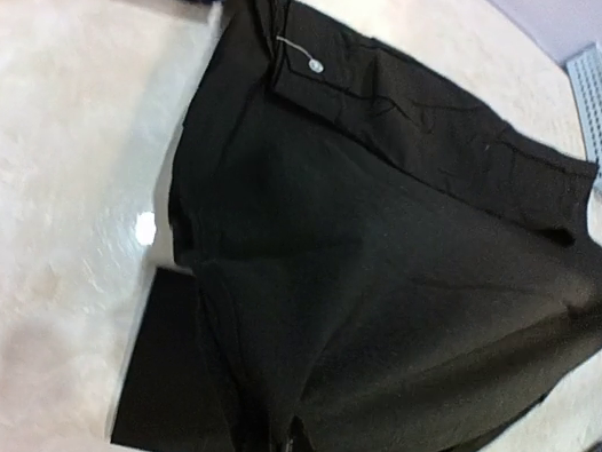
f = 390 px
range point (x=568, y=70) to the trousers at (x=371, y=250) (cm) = 69.8
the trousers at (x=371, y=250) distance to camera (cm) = 26.2
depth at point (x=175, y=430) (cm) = 19.9
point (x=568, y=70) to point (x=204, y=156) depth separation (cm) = 38.9
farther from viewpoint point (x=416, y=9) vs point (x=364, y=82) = point (x=416, y=9)
